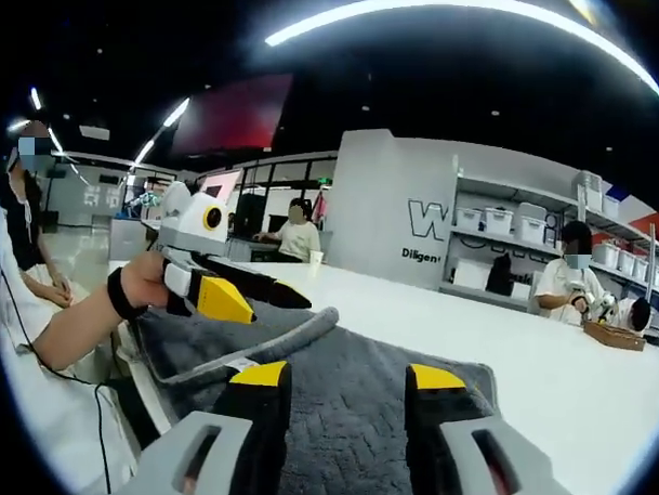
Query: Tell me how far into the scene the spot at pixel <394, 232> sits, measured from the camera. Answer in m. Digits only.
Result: 2.845
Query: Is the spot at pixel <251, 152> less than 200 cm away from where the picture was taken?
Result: yes
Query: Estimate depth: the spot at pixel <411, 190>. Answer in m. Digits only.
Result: 2.756
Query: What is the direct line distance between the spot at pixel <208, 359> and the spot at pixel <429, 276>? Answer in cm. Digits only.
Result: 276.7
